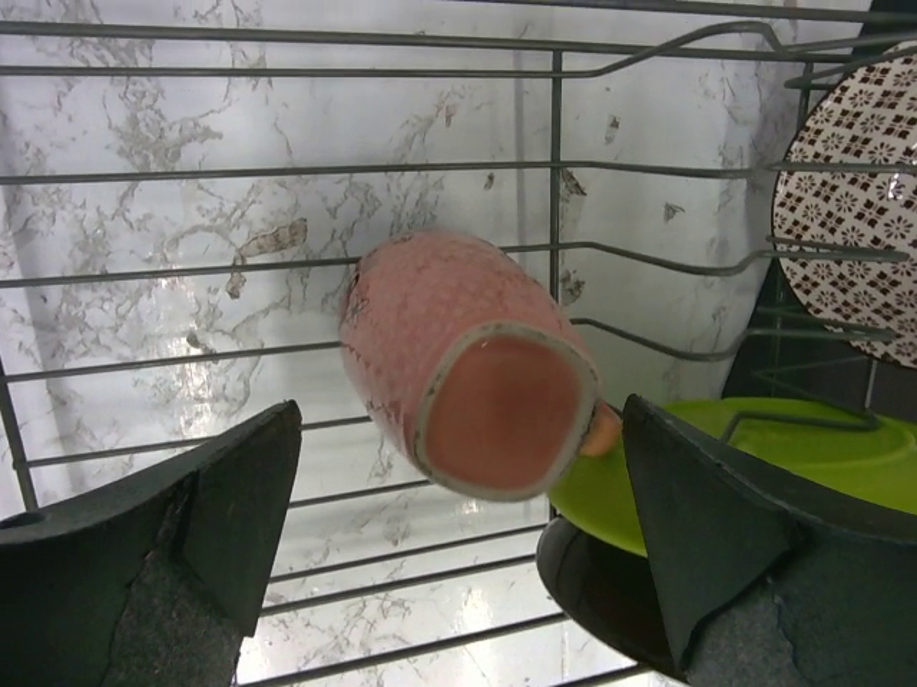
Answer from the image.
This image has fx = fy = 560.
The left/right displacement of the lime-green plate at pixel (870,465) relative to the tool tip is 5.0 in right.
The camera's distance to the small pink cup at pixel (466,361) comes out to 4.7 in.
